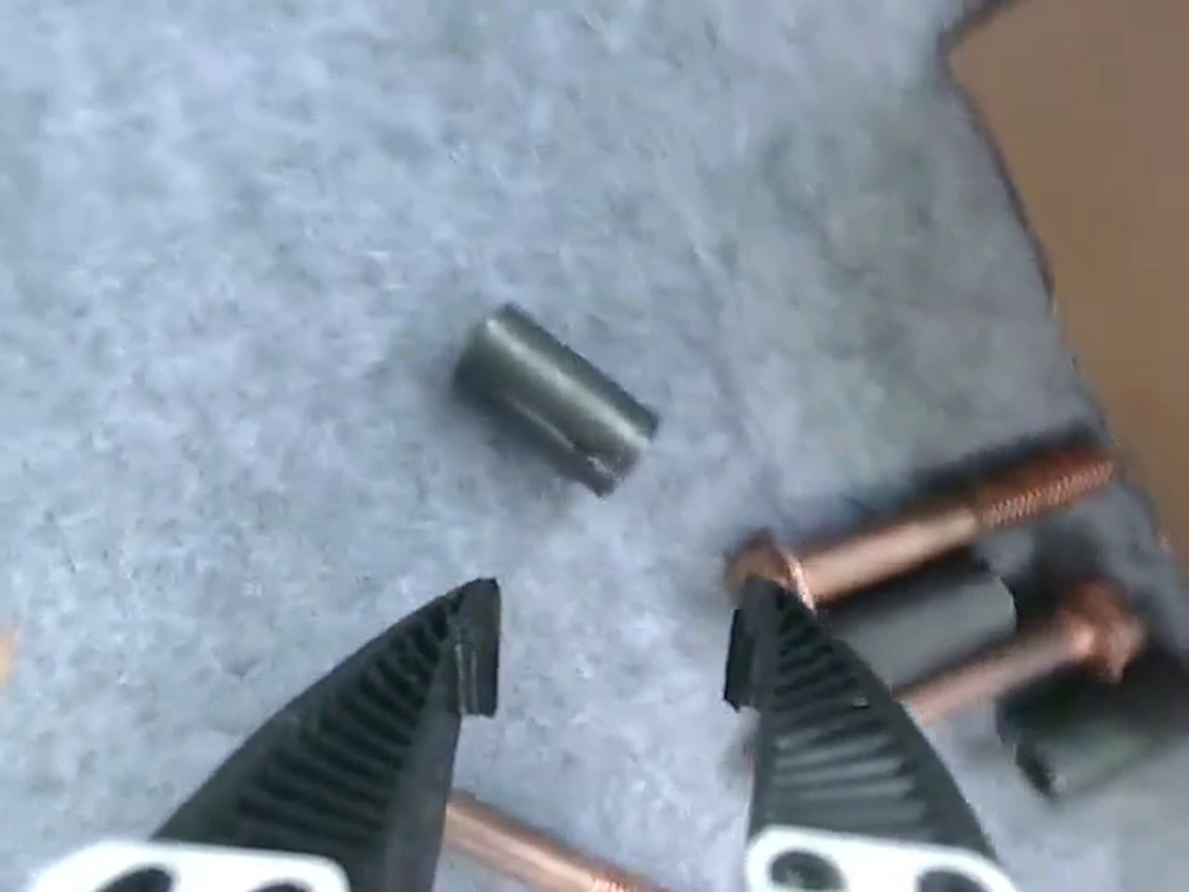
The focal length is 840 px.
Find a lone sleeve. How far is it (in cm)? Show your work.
Pixel: (552, 402)
Opposite edges: (468, 336), (636, 462)
Size in pixels = sqrt((636 - 468)^2 + (462 - 336)^2) = 210 px
Real size: about 3.5 cm
Depth = focal length * real size / size in pixels = 840 * 3.5 / 210 = 14.0 cm
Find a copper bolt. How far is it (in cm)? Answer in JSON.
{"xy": [524, 846], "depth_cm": 16.1}
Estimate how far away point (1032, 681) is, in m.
0.159
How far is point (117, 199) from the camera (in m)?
0.150
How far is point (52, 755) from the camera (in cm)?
15.8
